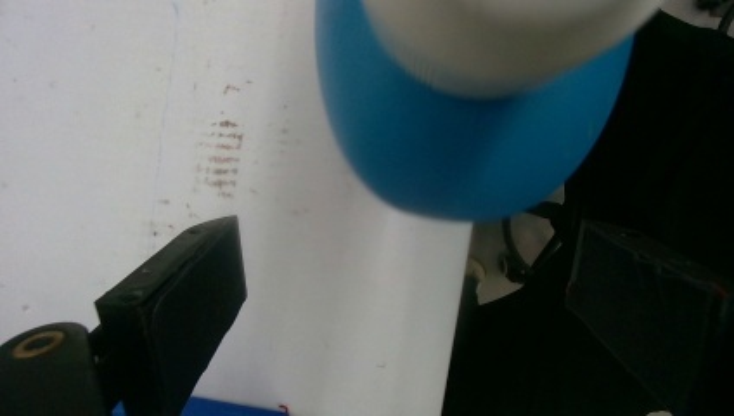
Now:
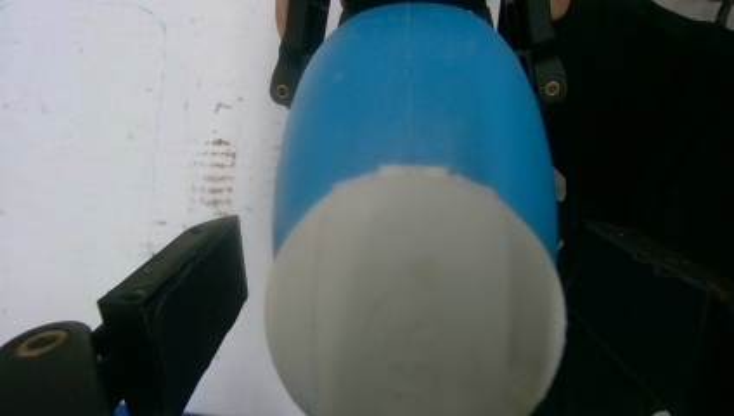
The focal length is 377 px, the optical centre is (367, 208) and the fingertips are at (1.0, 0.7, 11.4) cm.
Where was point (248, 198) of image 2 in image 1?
[253, 180]
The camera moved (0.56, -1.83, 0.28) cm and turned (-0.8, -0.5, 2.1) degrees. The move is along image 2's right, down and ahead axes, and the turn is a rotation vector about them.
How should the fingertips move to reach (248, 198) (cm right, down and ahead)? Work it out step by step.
In image 1: (253, 180)
Lens distortion: small
Corrected for the turn = (253, 180) rotated by (0.8, 0.5, -2.1) degrees = (255, 179)
Shift in y = 179 - 198 = -19 px
Pixels from centre = 179 - 208 = -29 px
Depth = (focal length * move down - pixels from centre * move ahead) / shift = (377 * (-1.83) - (-29) * 0.28) / (-19) = (-689.91 - (-8.12)) / (-19) = -681.79 / (-19) = 35.9 cm
Right of the camera = (x - centre x) * depth / focal length = (248 - 367) * 35.9 / 377 = -11.3 cm
Down from the camera = (y - centre y) * depth / focal length = (198 - 208) * 35.9 / 377 = -1.0 cm
From the fingertips = (right, down, depth) - fingertips = (-11.3, -1.0, 35.9) - (1.0, 0.7, 11.4) = (-12.3, -1.7, 24.5) cm
Between the fingers? no
